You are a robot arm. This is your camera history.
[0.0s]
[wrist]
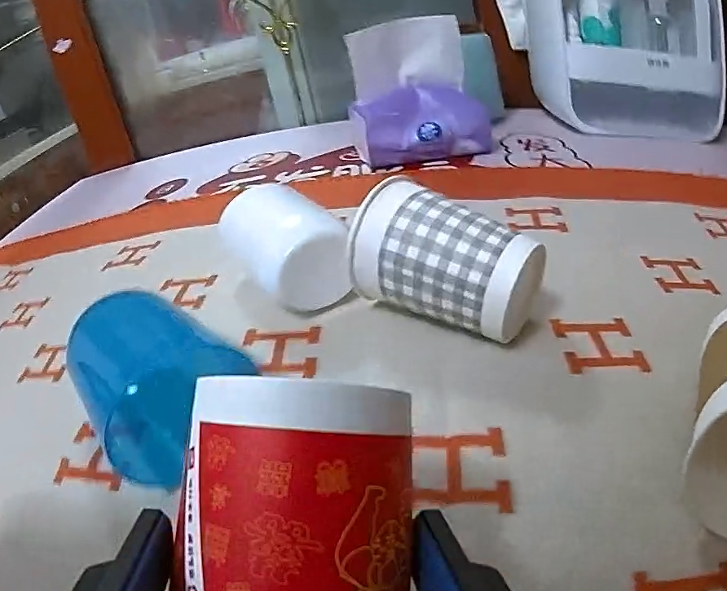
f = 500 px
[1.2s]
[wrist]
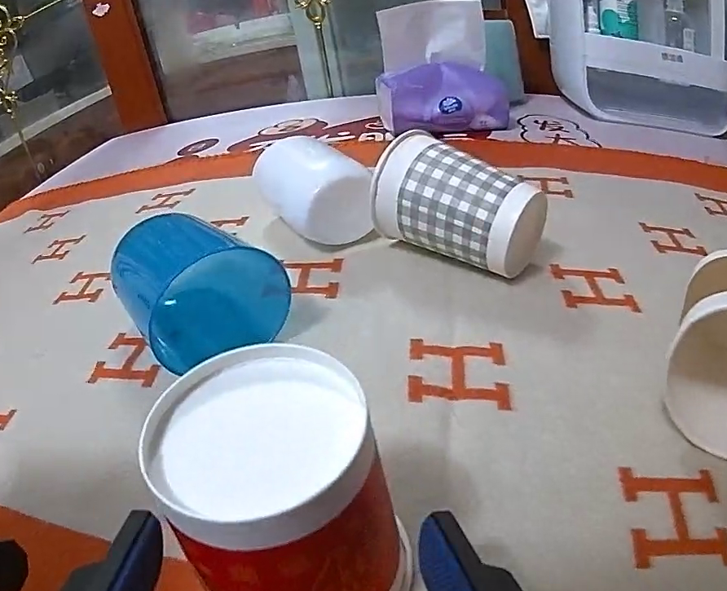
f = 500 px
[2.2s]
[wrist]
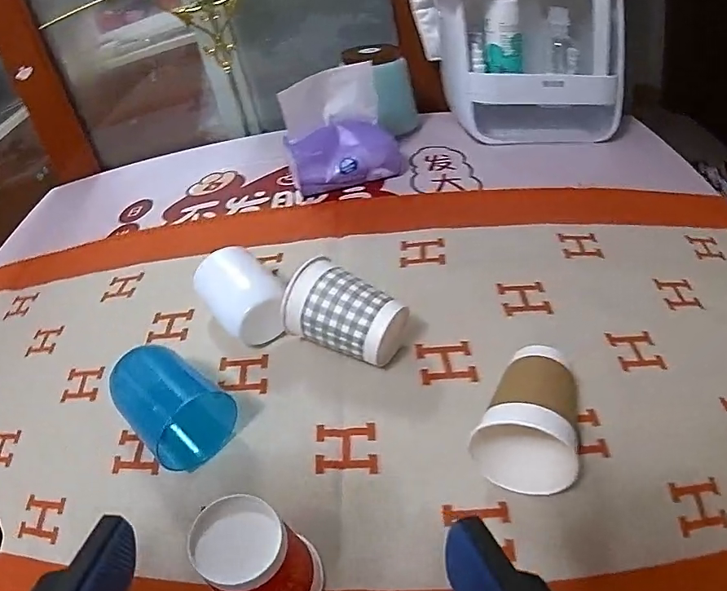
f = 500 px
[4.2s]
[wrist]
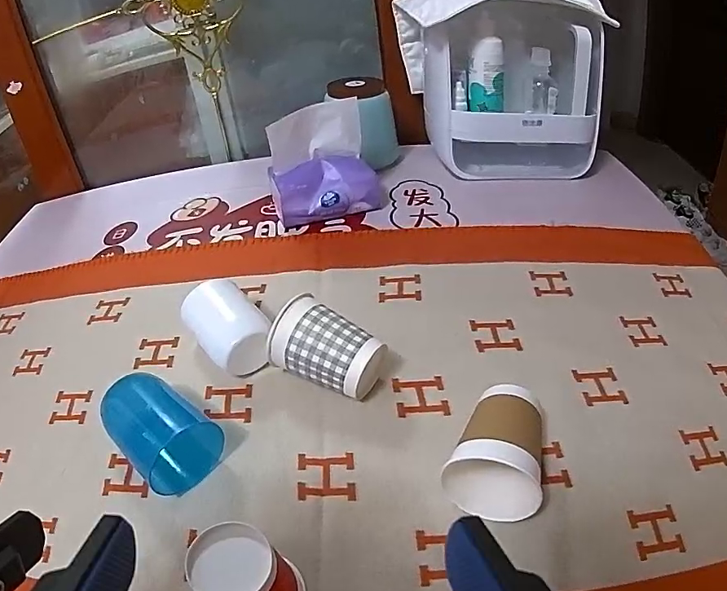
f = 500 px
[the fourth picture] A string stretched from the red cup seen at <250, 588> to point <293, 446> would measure 16 cm.
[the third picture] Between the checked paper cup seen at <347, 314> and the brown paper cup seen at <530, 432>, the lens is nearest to the brown paper cup.
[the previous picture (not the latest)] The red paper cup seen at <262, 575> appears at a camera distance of 21 cm.
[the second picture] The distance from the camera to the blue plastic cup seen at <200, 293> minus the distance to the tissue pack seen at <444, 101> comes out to -29 cm.
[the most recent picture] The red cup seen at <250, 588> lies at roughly 23 cm from the camera.
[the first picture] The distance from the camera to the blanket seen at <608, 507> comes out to 16 cm.
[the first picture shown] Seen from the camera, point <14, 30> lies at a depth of 71 cm.
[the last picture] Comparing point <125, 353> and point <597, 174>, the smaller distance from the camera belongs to point <125, 353>.
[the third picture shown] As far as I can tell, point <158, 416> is 31 cm from the camera.
